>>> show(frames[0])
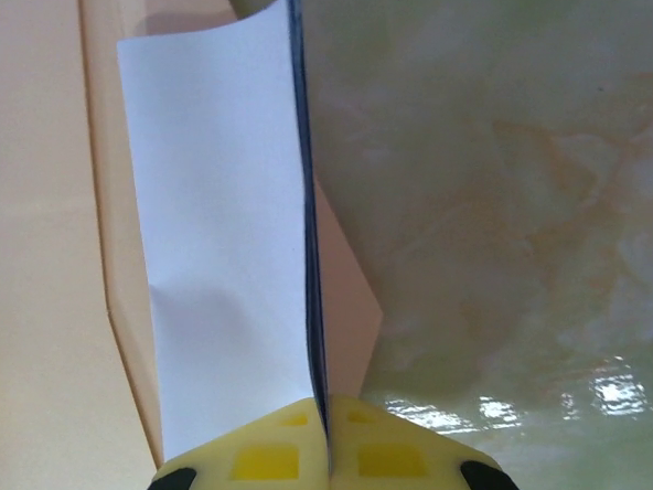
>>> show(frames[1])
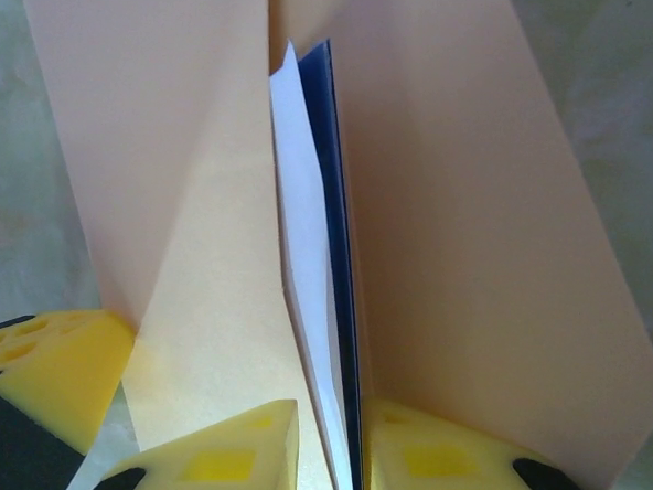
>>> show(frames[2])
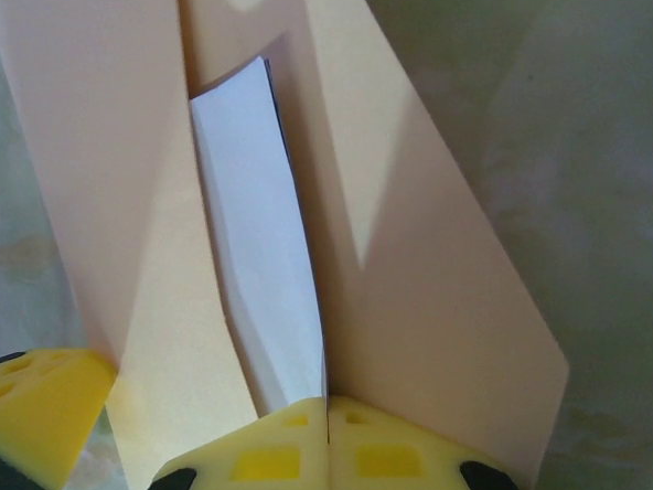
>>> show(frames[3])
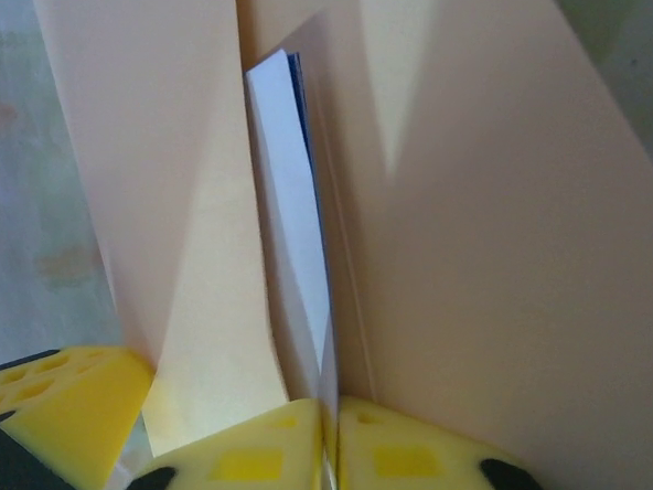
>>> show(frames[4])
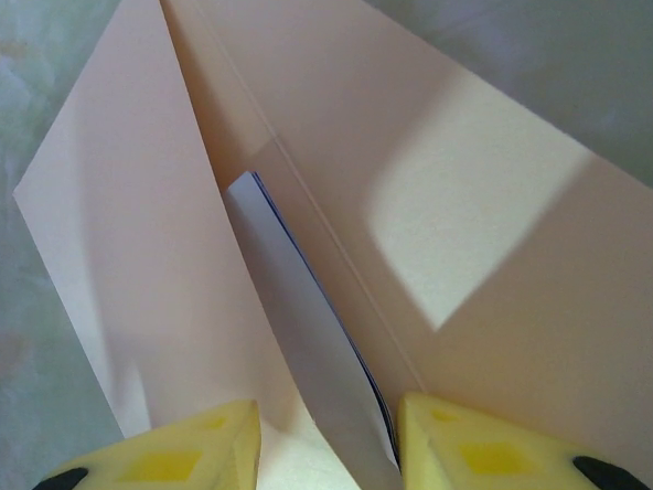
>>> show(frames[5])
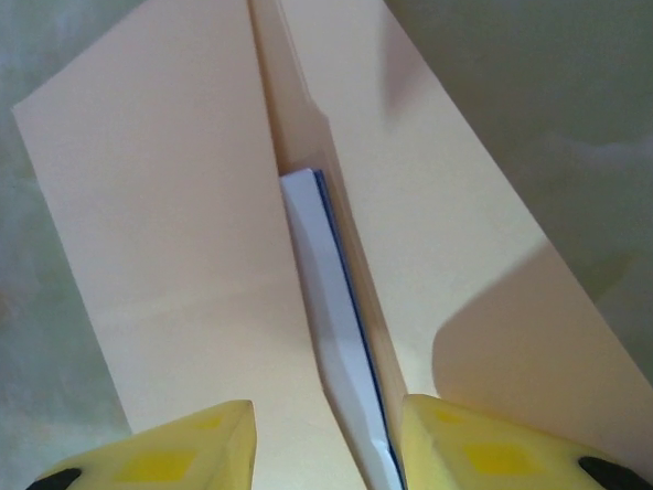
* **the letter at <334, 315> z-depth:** 4.3in
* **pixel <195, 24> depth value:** 4.3in
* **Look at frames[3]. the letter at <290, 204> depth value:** 3.2in
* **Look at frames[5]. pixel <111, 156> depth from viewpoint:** 5.3in
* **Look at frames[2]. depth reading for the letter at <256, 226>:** 3.7in
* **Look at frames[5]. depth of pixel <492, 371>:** 3.7in
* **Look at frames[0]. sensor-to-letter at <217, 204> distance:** 4.0in
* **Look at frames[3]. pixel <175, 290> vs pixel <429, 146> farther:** Pixel <175, 290>
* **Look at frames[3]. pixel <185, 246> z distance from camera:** 4.4in
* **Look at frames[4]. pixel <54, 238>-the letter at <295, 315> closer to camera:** The letter at <295, 315>
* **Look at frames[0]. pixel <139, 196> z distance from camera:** 4.3in
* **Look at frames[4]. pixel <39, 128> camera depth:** 5.7in
